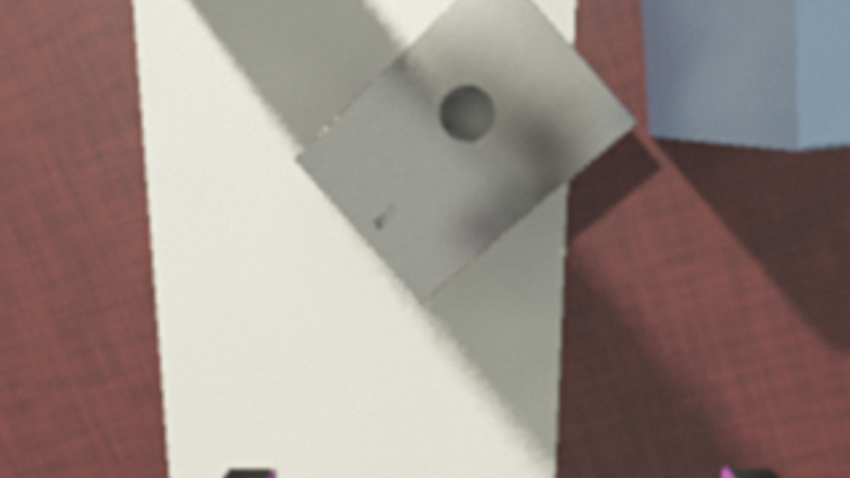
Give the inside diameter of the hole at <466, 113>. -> approximately 25 mm
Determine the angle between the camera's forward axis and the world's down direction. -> approximately 15°
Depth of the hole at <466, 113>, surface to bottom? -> approximately 38 mm
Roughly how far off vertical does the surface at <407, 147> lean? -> approximately 90°
